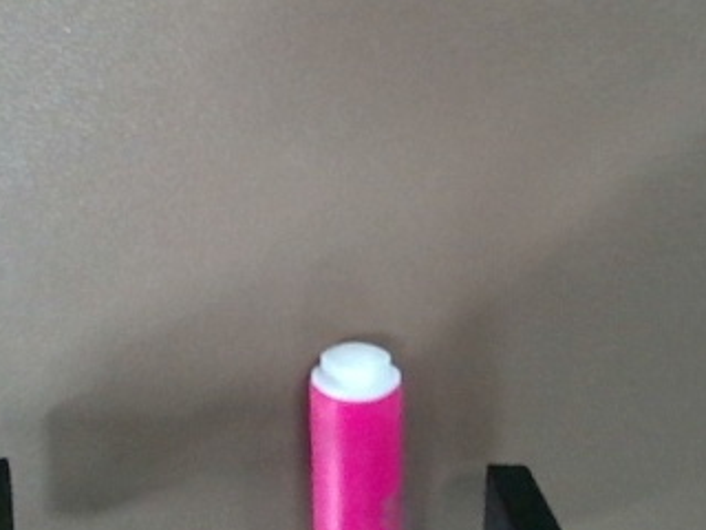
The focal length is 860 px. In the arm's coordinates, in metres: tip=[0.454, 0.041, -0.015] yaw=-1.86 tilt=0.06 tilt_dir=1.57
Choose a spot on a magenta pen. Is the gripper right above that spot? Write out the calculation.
Magenta pen: at (354, 528)
Spot straight below the gripper: (258, 489)
Gap right in the picture ≈ 0.018 m
Gap up in the picture ≈ 0.000 m
Picture right, in the arm's axes = (cos(yaw), sin(yaw)) = (cos(-1.86), sin(-1.86)) = (-0.285, -0.958)
Picture up, in the arm's axes = (-sin(yaw), cos(yaw)) = (0.958, -0.285)
Move = gap right × picture right + gap up × picture up = 0.018 × (-0.285, -0.958) + 0.000 × (0.958, -0.285) = (-0.005, -0.017) m
Target = tip + move = (0.454, 0.041) + (-0.005, -0.017) = (0.449, 0.024) m
Distance to move = √((-0.005)² + (-0.017)²) = 0.018 m
Lined up (within 0.02 m)? 0.018 < 0.02, so yes
